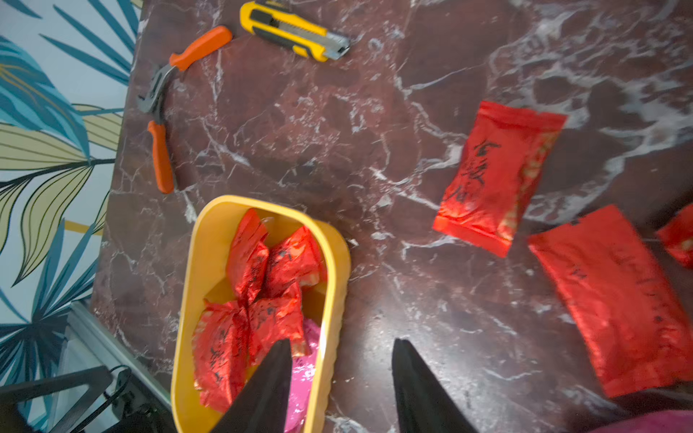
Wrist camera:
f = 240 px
Input: State whether the yellow utility knife at (292, 30) appears left or right of the gripper. Tell me briefly.
Output: Left, I think.
Input: Depth estimate for the yellow utility knife at (292, 30), please. Tell me briefly.
Output: Depth: 0.263 metres.
